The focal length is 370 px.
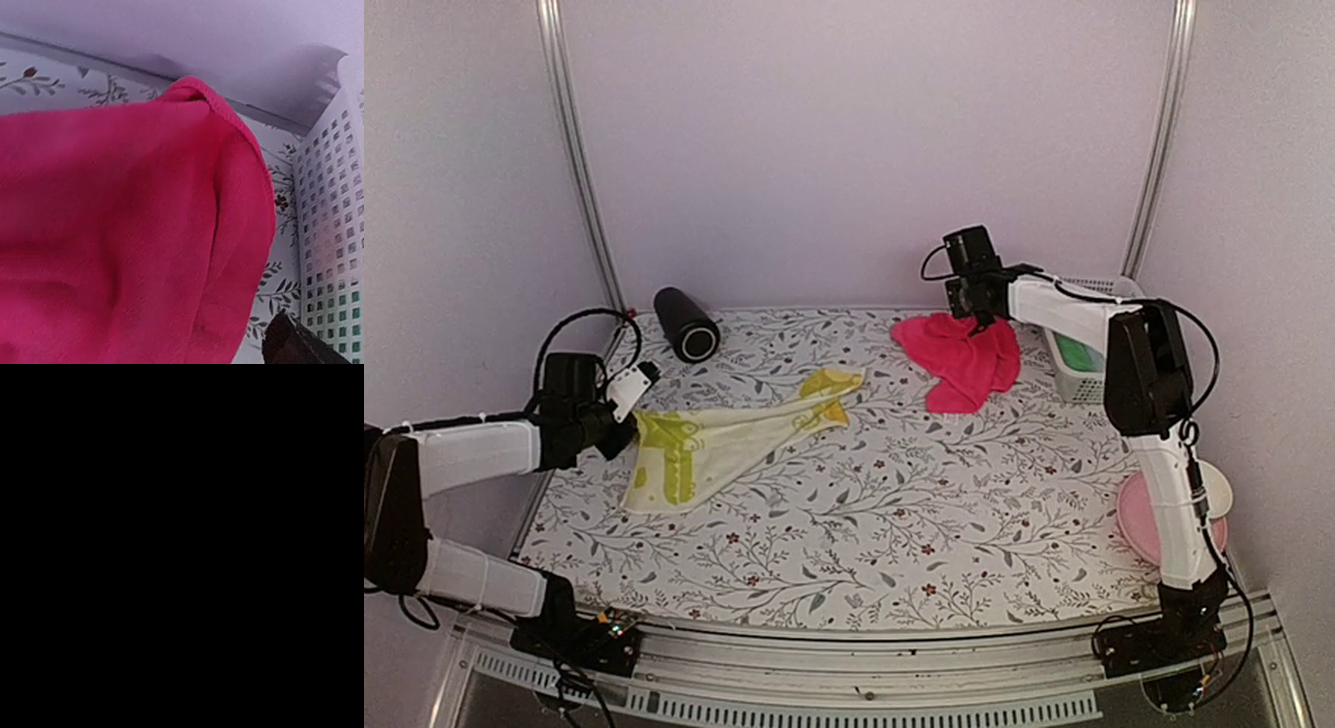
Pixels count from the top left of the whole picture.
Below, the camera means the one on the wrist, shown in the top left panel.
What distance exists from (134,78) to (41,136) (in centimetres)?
11.9

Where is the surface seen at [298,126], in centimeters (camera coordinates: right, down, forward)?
(12.3, -5.5, 37.5)

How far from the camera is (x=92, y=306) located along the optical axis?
182mm

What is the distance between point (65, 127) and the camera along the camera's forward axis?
19.7cm

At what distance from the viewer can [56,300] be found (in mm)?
174

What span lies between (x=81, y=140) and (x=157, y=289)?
9.2 centimetres

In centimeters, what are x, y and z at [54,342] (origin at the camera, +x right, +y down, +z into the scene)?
(-6.1, 8.1, 16.7)

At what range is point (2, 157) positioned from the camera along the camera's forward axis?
17.7 centimetres

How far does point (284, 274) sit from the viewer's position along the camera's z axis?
28.9 cm

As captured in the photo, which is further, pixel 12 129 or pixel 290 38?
pixel 290 38

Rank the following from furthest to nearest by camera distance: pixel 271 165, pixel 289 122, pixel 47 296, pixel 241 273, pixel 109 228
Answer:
pixel 289 122, pixel 271 165, pixel 241 273, pixel 109 228, pixel 47 296

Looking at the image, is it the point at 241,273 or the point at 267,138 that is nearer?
the point at 241,273

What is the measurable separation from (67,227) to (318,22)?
0.24m

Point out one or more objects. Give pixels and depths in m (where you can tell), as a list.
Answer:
- white mesh basket (333, 219)
- hot pink towel (77, 230): 0.195 m

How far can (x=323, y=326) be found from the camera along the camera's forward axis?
238 mm

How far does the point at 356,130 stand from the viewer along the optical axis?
0.23 metres

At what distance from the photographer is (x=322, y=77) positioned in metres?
0.32

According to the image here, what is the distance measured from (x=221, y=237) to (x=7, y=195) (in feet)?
0.43
